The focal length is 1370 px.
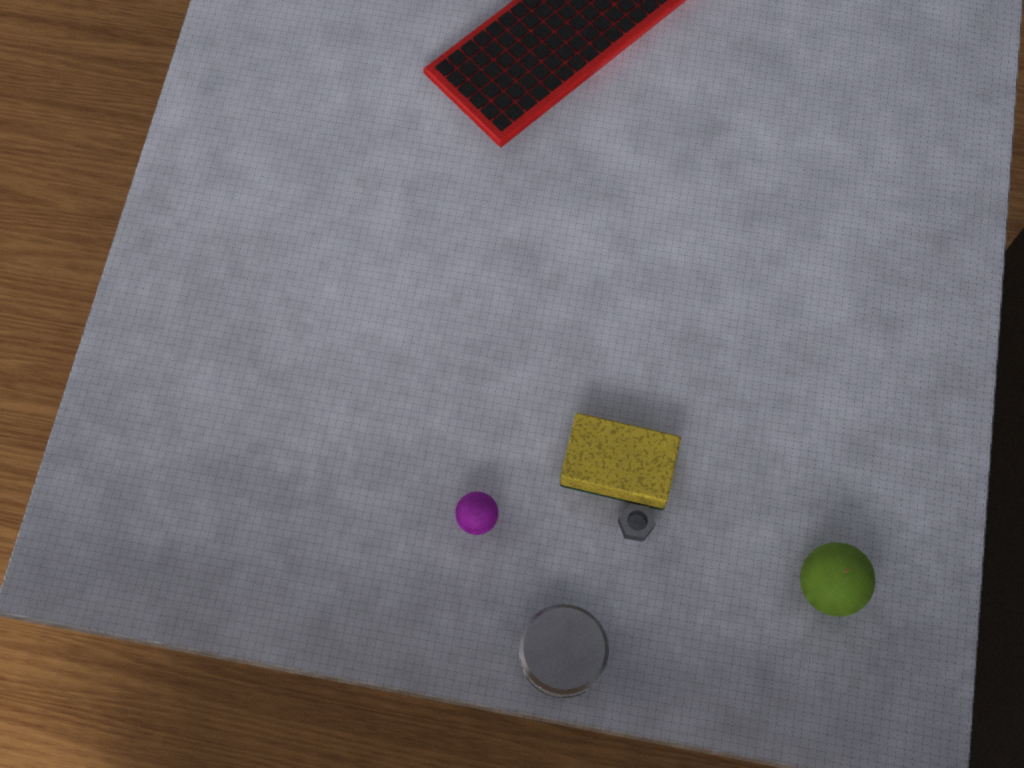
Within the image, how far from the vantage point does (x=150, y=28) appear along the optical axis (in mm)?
2638

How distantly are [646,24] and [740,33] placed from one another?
11.0 centimetres

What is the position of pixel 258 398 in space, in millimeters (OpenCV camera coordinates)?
(-262, 15, 1416)

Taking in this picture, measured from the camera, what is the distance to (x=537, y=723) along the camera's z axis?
2.182m

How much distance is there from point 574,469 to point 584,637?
6.53 inches

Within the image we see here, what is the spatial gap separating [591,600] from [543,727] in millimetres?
902

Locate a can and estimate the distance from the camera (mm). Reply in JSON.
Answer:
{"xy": [563, 651], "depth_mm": 1291}

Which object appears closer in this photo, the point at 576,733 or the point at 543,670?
the point at 543,670

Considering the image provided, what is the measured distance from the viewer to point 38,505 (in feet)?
4.515

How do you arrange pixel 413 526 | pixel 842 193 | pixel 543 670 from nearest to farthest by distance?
pixel 543 670 < pixel 413 526 < pixel 842 193

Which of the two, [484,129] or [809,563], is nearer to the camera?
[809,563]

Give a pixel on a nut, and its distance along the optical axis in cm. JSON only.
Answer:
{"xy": [642, 513], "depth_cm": 136.1}

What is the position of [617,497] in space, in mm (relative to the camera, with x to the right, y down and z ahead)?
(105, 113, 1369)

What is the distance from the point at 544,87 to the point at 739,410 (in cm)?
42.5

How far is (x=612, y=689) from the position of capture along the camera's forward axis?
4.307ft

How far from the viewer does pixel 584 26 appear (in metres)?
1.558

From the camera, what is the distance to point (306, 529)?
1.368 metres

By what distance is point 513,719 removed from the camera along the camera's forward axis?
85.99 inches

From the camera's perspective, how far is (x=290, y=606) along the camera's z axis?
1341 millimetres
